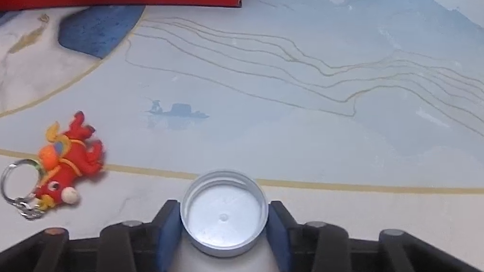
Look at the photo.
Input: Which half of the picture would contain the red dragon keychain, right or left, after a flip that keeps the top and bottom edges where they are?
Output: Right
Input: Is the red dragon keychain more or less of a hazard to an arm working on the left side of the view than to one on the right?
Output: More
